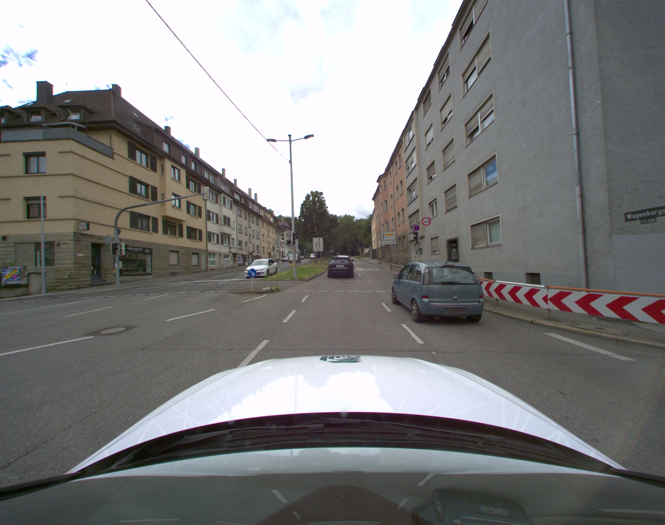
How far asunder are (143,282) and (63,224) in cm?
588

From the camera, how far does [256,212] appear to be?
172ft

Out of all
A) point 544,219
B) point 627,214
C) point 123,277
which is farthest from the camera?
point 123,277

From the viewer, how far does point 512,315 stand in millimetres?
7006

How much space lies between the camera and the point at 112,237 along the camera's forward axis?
1964 centimetres

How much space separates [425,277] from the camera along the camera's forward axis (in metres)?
6.08

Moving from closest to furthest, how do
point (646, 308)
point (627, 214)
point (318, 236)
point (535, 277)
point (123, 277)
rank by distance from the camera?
point (646, 308) < point (627, 214) < point (535, 277) < point (123, 277) < point (318, 236)

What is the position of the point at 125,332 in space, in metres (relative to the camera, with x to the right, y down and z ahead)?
(-4.79, 1.59, 5.62)

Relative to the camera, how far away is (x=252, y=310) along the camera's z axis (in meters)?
7.90

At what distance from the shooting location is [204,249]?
32.9 metres

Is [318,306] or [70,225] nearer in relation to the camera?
[318,306]

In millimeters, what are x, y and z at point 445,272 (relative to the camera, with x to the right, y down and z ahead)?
(2789, 280, 6383)

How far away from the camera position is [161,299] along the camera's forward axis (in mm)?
10345

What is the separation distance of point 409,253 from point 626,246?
61.0 ft

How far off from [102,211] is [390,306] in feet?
75.1

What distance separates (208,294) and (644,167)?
15.2m

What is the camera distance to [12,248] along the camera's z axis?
16743mm

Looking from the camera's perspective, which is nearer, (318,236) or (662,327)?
(662,327)

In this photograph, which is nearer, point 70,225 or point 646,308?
point 646,308

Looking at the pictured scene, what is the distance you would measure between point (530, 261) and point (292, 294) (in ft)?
30.9

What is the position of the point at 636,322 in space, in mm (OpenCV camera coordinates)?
(7506, 1524, 6246)

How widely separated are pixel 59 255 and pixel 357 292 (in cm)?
2039

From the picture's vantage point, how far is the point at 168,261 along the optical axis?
26124 millimetres
